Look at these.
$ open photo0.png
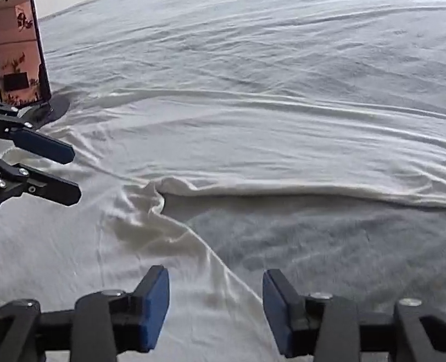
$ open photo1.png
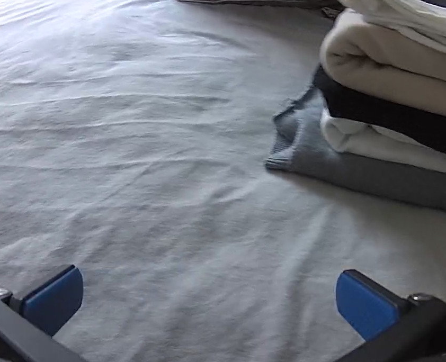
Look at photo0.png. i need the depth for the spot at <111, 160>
0.407 meters
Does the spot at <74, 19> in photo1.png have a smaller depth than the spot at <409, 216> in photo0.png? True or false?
false
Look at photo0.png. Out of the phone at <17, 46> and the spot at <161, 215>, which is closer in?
the spot at <161, 215>
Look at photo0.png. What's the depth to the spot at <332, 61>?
0.520 meters
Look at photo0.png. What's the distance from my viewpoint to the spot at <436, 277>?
0.231 meters
